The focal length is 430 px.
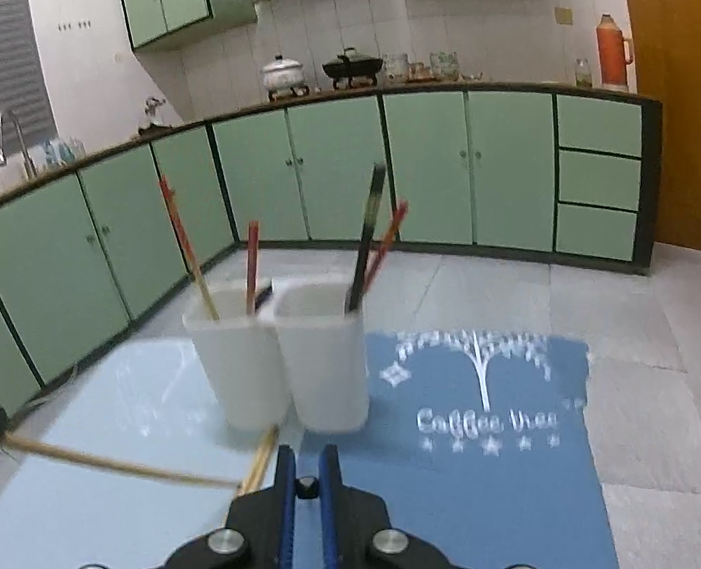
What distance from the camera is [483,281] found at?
5.624ft

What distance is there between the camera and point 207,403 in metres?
0.428

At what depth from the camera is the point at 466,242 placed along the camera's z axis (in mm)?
1920

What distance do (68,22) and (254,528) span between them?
2.710 metres

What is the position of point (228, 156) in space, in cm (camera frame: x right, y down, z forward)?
(-63.3, -70.2, 217.4)

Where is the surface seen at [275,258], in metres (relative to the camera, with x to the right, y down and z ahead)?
(-0.391, -0.142, 2.234)

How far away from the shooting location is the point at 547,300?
1529 mm

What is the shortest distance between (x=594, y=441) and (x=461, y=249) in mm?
1180

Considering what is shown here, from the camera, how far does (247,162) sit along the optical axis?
2147 millimetres

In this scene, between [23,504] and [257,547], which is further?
[23,504]

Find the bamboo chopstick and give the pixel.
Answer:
(123, 465)

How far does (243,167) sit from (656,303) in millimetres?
2048

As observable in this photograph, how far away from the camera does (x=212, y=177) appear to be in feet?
7.160

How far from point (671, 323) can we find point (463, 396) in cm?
143.0

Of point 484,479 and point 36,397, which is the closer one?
point 484,479

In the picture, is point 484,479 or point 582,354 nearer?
point 484,479

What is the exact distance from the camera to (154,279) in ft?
5.944

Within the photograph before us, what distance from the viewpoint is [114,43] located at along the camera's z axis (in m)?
2.011
